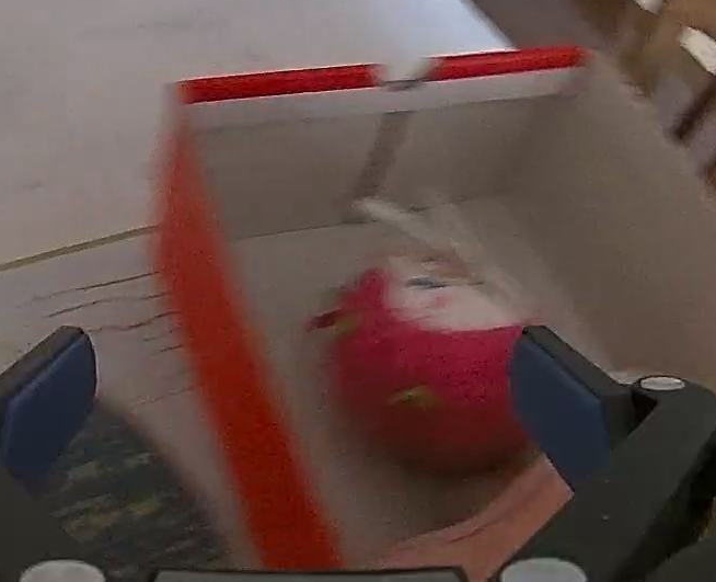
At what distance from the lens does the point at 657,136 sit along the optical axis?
0.347 metres

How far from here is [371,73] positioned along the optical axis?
1.044 feet

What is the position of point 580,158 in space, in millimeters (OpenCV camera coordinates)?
(111, -63, 391)

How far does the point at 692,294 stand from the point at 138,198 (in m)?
0.263

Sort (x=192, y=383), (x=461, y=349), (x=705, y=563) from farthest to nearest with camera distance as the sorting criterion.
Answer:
1. (x=192, y=383)
2. (x=461, y=349)
3. (x=705, y=563)

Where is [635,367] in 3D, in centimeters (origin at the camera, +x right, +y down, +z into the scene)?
(13.6, 4.1, 38.8)

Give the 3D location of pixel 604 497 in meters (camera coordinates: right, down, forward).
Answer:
(0.024, 0.021, 0.077)

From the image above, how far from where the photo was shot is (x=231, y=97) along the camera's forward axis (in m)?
0.289

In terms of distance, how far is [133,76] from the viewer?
1.394 ft

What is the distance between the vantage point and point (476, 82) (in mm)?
345

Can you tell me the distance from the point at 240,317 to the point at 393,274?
0.282ft

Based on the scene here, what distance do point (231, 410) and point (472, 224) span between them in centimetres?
18.6

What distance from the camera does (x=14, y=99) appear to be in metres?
0.394

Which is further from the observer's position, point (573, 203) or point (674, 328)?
point (573, 203)

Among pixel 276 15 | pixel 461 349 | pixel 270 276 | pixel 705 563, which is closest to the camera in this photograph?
pixel 705 563

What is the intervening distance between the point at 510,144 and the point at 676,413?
0.321 metres

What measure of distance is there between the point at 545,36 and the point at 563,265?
1.555m

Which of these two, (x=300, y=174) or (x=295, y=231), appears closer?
(x=300, y=174)

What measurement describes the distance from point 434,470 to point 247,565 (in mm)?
88

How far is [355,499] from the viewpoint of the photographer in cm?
32.7

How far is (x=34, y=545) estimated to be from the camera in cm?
6.7

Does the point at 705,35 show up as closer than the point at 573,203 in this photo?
No

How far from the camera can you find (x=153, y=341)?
0.347m
